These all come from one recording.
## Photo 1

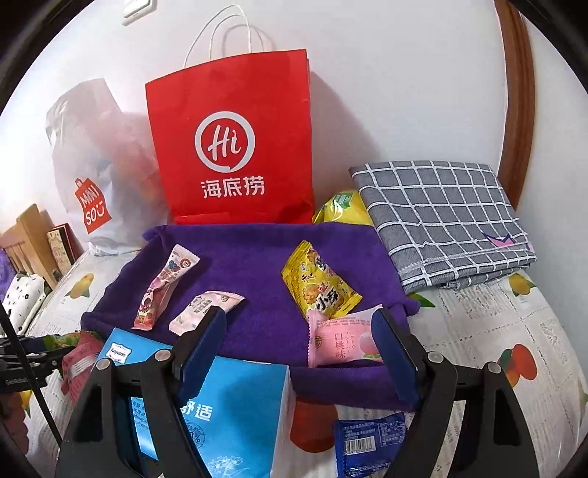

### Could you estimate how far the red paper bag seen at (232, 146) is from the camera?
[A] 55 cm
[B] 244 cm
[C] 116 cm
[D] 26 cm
[D]

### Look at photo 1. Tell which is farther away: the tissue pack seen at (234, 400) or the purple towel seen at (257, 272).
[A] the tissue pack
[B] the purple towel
[B]

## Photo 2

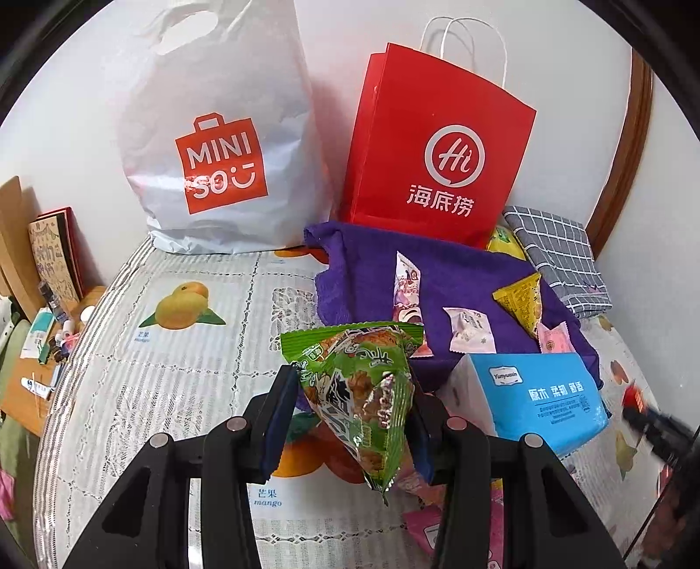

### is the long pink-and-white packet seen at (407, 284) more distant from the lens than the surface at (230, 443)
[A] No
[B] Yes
[B]

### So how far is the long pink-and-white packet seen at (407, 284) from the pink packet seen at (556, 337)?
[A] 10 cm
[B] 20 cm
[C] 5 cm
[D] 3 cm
[B]

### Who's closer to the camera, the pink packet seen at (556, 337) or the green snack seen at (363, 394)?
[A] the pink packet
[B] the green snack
[B]

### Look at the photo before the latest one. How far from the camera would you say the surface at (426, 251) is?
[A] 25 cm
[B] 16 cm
[A]

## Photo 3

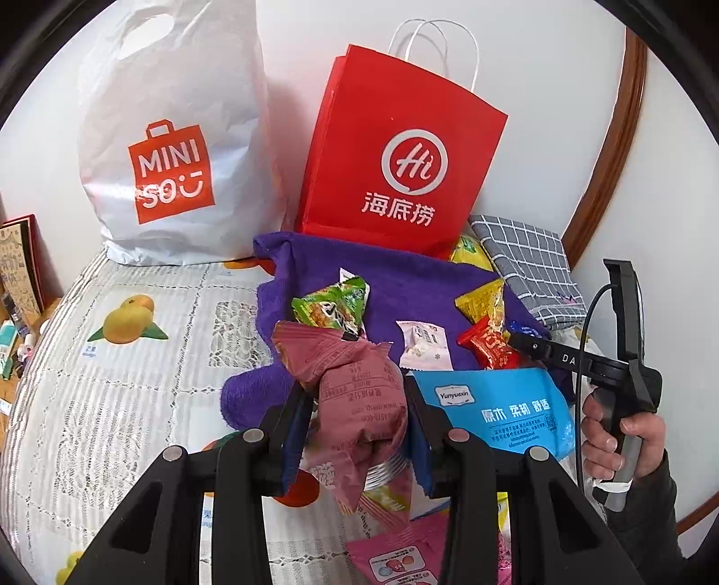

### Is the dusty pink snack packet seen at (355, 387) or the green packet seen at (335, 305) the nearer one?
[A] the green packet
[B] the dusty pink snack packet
[B]

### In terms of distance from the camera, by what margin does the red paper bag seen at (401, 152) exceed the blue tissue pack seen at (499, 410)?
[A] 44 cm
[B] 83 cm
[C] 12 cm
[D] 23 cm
[C]

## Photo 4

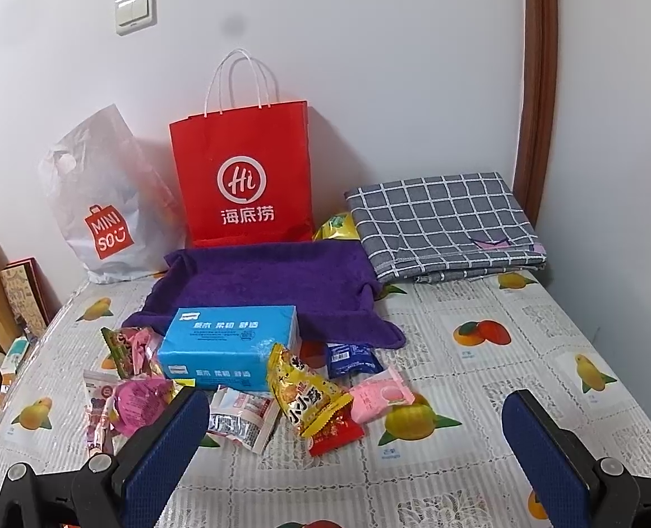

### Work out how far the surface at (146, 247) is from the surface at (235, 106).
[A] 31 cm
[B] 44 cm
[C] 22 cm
[A]

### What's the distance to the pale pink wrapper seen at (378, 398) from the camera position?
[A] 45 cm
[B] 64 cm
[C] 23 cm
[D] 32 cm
[D]

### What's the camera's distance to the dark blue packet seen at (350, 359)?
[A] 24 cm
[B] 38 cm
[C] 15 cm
[B]

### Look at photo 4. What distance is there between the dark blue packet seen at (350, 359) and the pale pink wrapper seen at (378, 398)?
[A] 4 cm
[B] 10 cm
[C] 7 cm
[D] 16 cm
[C]

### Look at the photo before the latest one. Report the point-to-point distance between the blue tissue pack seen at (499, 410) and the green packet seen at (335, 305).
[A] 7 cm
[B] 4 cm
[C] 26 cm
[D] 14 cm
[D]

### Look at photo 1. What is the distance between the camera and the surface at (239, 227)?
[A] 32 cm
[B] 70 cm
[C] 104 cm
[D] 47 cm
[A]

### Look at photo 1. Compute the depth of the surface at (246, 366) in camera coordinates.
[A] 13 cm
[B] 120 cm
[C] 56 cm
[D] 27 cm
[A]

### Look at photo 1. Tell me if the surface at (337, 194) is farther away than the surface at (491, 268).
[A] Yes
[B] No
[A]

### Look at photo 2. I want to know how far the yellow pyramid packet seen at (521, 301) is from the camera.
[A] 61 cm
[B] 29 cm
[B]

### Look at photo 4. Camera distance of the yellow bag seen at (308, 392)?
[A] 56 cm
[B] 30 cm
[B]

